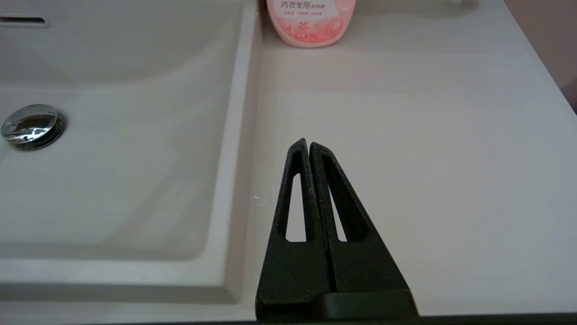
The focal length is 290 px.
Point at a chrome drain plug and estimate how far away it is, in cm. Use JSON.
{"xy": [34, 125], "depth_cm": 38.3}
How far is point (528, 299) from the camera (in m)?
0.235
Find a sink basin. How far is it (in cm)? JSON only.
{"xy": [125, 199], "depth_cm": 33.0}
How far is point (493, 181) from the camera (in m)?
0.288
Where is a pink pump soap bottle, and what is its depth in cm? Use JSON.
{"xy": [311, 21], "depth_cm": 35.1}
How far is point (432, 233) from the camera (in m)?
0.263
